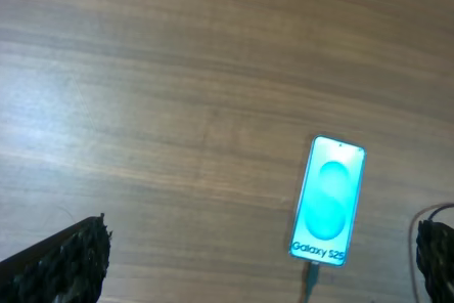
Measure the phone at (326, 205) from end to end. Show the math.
Real span: about 14.6 cm
Edges: (315, 260), (341, 141)
Span in pixels = sqrt((341 - 315)^2 + (260 - 141)^2) = 122 px
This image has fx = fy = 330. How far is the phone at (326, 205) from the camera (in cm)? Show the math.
Depth = focal length * real span / span in pixels = 330 * 14.6 / 122 = 39.5 cm
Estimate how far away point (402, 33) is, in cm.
47.7
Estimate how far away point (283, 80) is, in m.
0.428
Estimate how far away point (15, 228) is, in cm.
34.0
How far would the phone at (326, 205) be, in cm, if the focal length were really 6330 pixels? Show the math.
Depth = focal length * real span / span in pixels = 6330 * 14.6 / 122 = 757.5 cm
